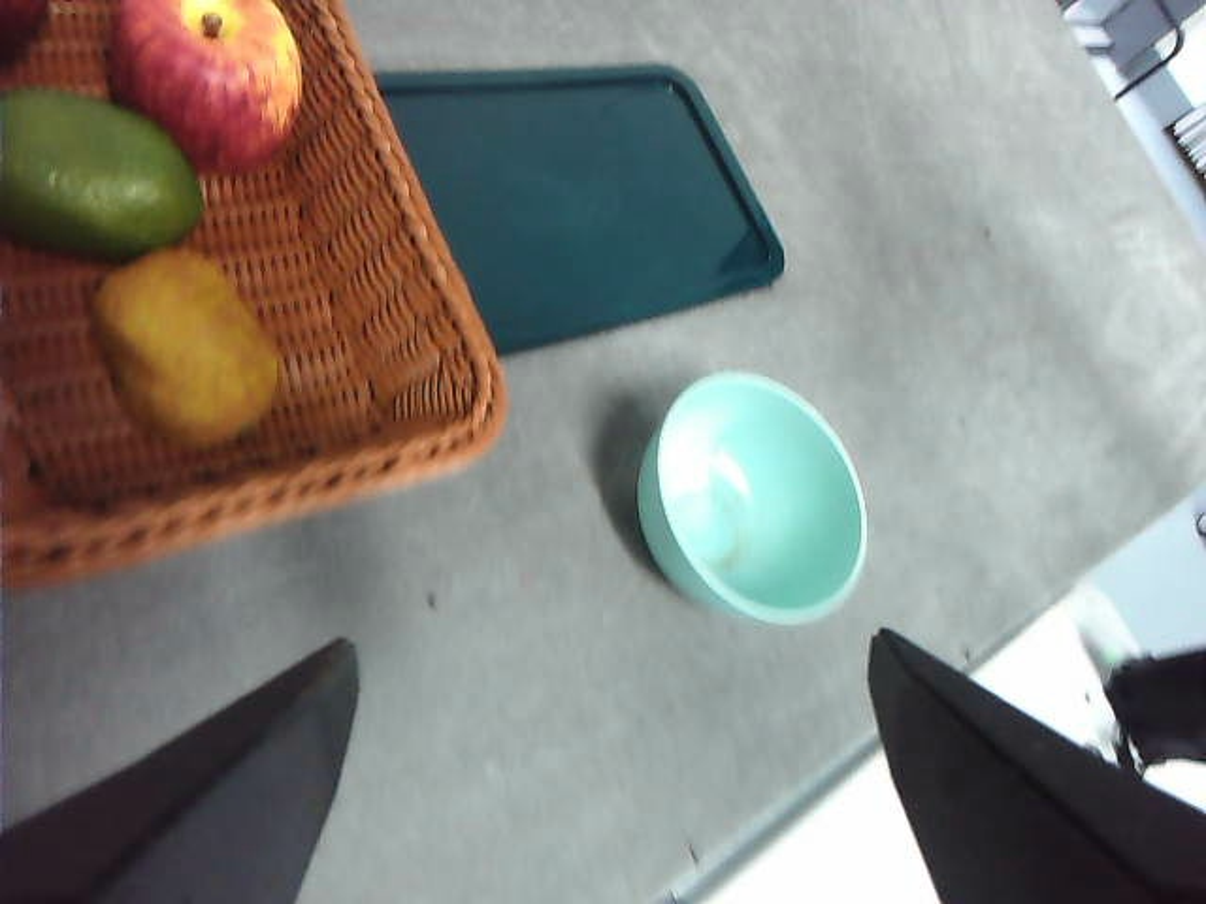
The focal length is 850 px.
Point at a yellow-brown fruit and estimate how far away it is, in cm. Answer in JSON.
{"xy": [187, 349], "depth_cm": 29.6}
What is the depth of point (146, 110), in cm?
32.8
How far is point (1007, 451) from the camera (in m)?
0.60
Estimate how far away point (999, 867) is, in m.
0.09
